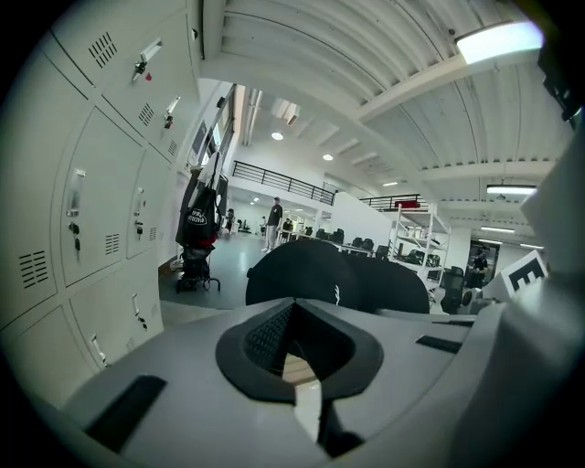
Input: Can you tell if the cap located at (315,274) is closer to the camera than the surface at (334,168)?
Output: Yep.
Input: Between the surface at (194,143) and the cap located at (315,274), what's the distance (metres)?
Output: 2.25 m.
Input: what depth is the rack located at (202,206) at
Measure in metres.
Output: 1.06 m.
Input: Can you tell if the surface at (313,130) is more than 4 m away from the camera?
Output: Yep.
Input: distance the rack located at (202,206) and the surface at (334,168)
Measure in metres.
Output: 8.25 m.
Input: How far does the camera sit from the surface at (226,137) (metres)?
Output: 4.38 m.
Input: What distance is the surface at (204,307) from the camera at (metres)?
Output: 1.11 m.
